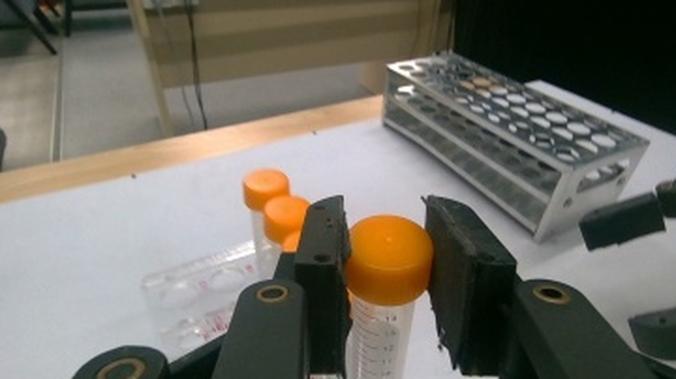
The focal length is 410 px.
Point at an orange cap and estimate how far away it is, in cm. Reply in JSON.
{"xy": [265, 182], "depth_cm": 18.2}
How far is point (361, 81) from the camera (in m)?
2.527
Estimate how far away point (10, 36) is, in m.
3.057
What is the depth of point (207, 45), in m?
1.437
